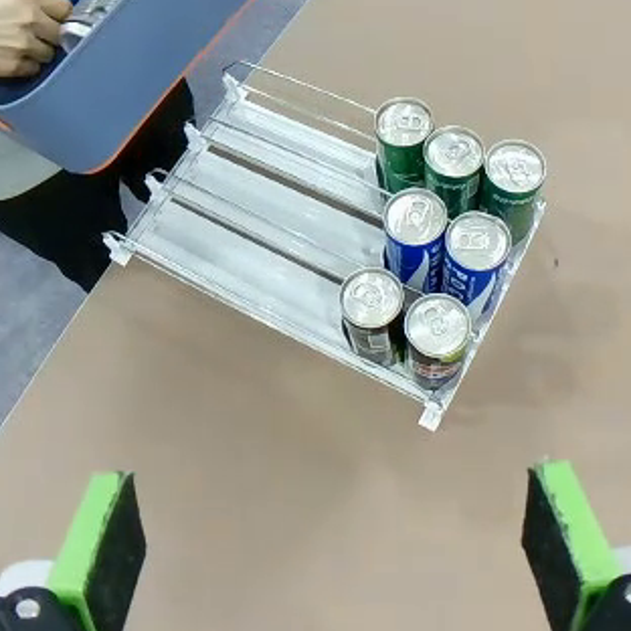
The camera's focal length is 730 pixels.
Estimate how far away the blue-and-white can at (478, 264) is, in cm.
56.4
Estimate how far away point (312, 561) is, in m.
0.605
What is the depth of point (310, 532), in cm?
61.6
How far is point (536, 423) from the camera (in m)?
0.635
